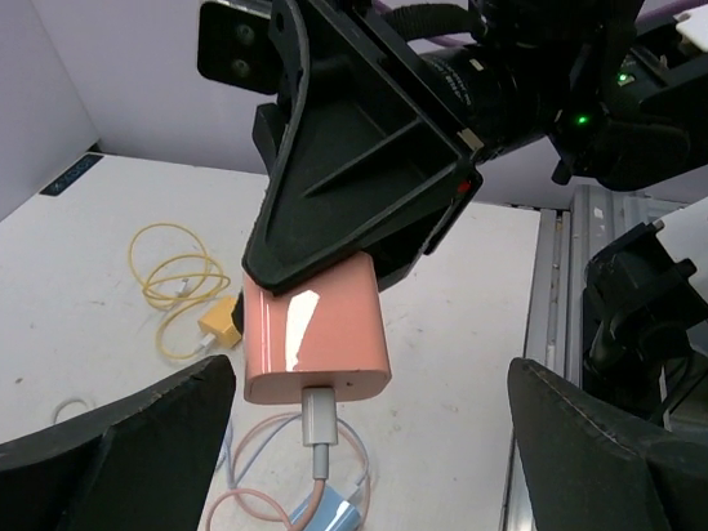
Prompt: How far do I need to slide sideways to line up with the plug at [337, 520]? [centimeters]
Response: 3.2 to the left

Prompt: If the gripper moves 7.6 cm in the direction it points, is it still short of the plug at [337, 520], or not? Yes or no?
Response: No

